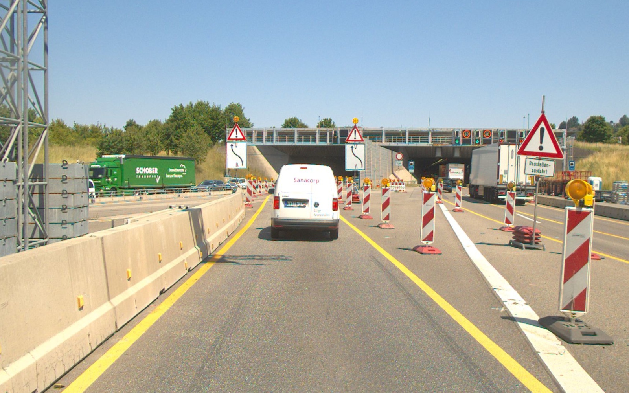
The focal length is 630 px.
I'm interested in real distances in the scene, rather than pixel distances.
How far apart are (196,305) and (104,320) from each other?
6.49 feet

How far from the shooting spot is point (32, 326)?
14.6ft

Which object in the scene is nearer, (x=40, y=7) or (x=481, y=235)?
(x=40, y=7)

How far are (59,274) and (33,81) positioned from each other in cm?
583

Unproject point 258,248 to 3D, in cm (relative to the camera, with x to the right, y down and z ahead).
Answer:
(-122, 107, 1380)

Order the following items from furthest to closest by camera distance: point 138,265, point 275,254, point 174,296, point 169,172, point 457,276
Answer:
point 169,172
point 275,254
point 457,276
point 174,296
point 138,265

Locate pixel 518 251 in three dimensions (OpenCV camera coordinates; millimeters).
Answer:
(4623, 1191, 14319)

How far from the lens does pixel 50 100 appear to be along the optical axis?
10585mm

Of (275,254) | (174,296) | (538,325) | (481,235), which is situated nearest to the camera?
(538,325)

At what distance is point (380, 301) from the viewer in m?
8.07

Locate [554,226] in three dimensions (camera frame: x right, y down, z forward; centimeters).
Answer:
(879, 105, 2307)

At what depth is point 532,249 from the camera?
14.8 m

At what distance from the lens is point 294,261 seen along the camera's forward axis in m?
11.7

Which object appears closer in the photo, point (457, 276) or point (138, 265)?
point (138, 265)

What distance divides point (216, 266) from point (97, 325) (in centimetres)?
529

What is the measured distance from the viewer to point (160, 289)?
8.03 m

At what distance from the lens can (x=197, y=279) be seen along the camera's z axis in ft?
31.2

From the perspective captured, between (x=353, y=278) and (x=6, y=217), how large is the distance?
4916mm

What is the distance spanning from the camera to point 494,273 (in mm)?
10903

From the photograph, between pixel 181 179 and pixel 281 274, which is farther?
pixel 181 179

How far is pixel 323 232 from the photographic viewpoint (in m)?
16.2

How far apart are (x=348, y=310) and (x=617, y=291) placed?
171 inches

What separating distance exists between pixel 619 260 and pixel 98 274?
11041 mm
